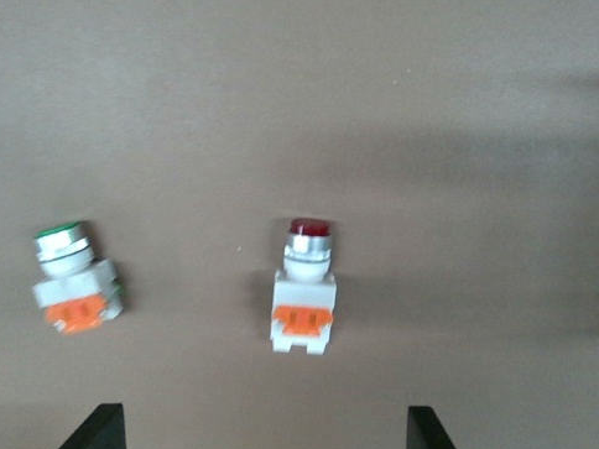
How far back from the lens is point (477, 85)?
That's 291 millimetres.
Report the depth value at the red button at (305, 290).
It's about 284 millimetres away.
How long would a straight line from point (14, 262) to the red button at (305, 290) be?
Roughly 188 millimetres.
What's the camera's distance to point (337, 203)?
About 303 millimetres.
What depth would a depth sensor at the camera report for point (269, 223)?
304 millimetres or so.
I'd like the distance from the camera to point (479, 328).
The camera is 324 millimetres from point (479, 328).
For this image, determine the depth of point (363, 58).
The depth is 285 millimetres.
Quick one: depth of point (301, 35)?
It's about 281 millimetres away.
